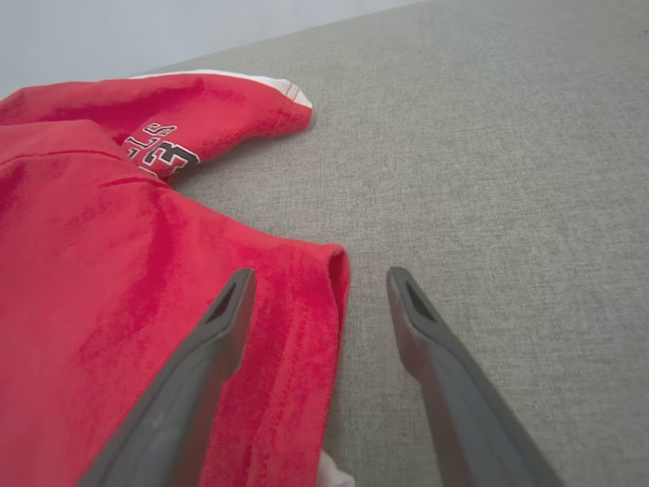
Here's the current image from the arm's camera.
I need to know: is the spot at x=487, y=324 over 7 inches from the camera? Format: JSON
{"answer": false}
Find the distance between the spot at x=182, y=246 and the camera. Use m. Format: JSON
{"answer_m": 0.141}
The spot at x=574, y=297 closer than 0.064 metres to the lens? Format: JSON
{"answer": false}
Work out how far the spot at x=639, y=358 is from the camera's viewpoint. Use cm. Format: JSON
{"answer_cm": 9.7}
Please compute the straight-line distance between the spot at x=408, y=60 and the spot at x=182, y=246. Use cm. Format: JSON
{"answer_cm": 18.4}
